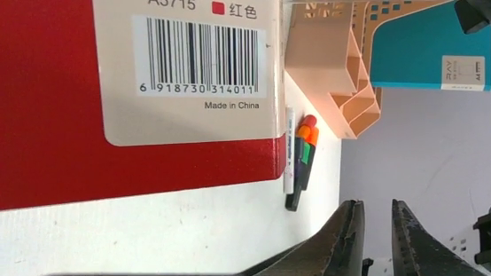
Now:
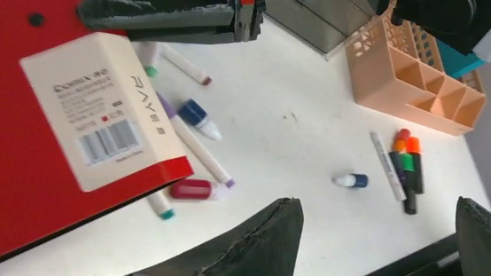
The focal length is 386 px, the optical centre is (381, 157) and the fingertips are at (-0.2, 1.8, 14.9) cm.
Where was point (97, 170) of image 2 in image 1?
[160, 104]
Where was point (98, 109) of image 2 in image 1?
out of view
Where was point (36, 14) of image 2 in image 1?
out of view
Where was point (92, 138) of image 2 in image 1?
[177, 34]
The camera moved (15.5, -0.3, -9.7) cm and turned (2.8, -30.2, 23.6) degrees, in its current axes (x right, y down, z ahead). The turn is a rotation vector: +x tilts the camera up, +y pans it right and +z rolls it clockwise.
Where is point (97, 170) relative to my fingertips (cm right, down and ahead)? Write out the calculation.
Match in image 1: (160, 104)
Lens distortion: small
Corrected for the turn = (160, 104) rotated by (-2.8, 30.2, -23.6) degrees = (380, 170)
Parallax in x = 380 - 97 = 283 px
Pixels from centre = 380 - 381 = -1 px
Depth = (focal length * move right - pixels from centre * move ahead) / parallax = (386 * 15.5 - (-1) * (-9.7)) / 283 = (5983 - 9.7) / 283 = 5973.3 / 283 = 21.1 cm
Right of the camera ~ -15.8 cm
Down from the camera ~ 0.7 cm
From the fingertips = (right, down, depth) - fingertips = (-15.8, 0.7, 21.1) - (-0.2, 1.8, 14.9) = (-15.6, -1.1, 6.2) cm
Would the fingertips close on that exact spot? no
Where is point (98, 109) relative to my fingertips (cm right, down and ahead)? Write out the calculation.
Match in image 1: out of view, so can't triangulate
Depth by eye ~ 21.0 cm
Right of the camera ~ -15.7 cm
Down from the camera ~ -2.7 cm
From the fingertips = (right, down, depth) - fingertips = (-15.7, -2.7, 21.0) - (-0.2, 1.8, 14.9) = (-15.5, -4.5, 6.1) cm
Would the fingertips close on that exact spot? no
